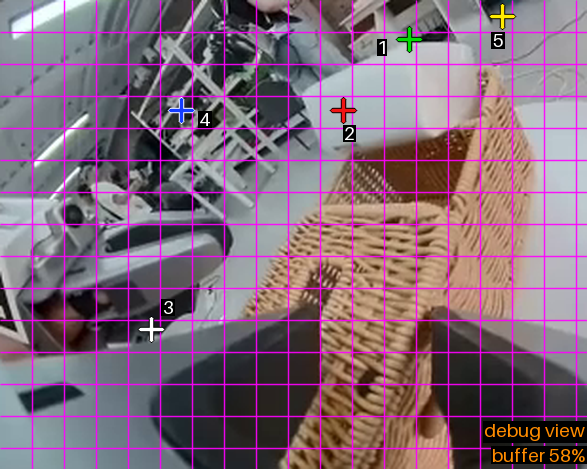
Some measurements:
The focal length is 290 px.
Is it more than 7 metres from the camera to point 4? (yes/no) No.
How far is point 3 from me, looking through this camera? 0.26 metres.
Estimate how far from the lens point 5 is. 1.52 metres.
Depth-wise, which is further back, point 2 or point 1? Point 1.
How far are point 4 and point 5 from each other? 4.76 metres.
